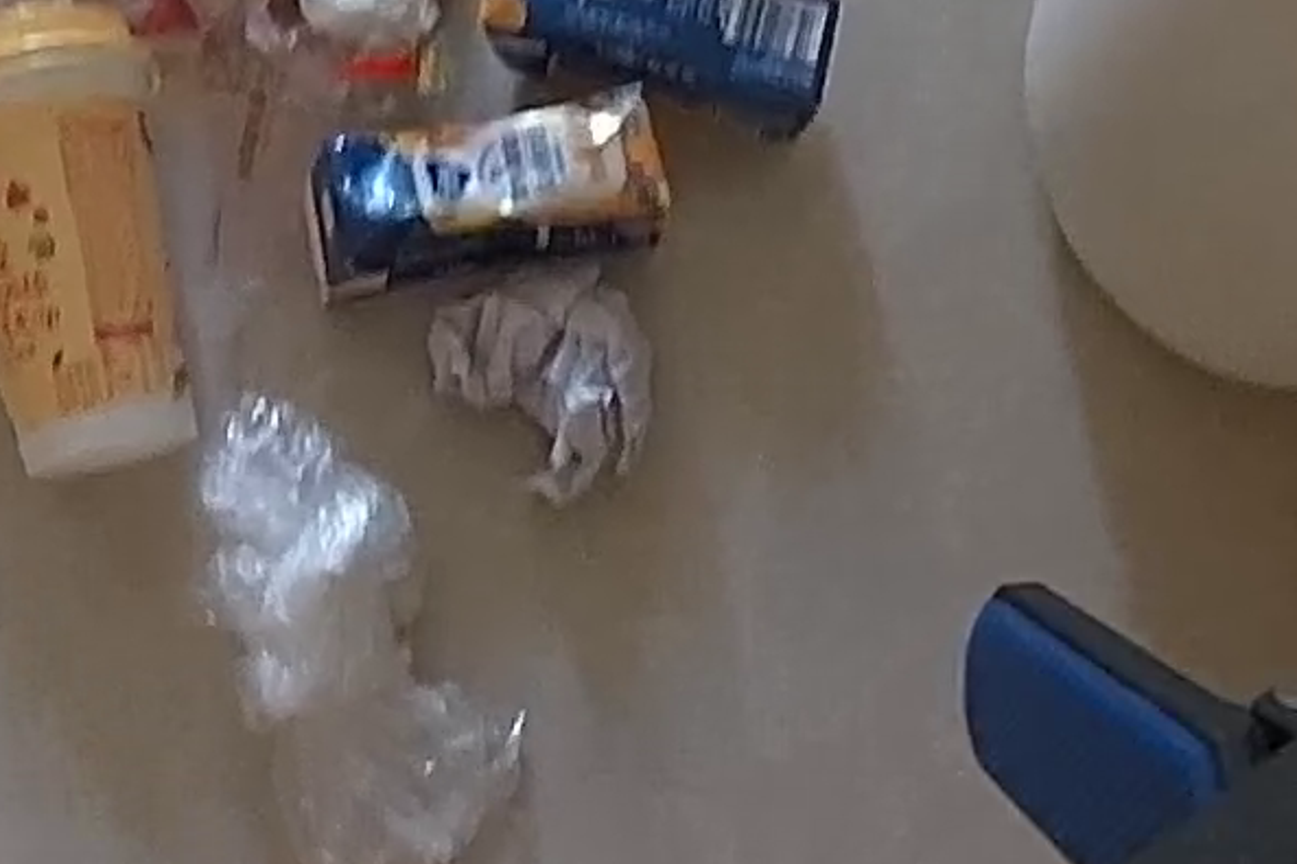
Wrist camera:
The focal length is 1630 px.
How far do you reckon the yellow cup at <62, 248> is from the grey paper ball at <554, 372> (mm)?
158

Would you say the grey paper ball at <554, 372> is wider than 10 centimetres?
nope

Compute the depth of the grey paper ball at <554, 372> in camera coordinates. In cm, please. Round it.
51

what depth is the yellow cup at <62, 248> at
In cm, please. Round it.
49

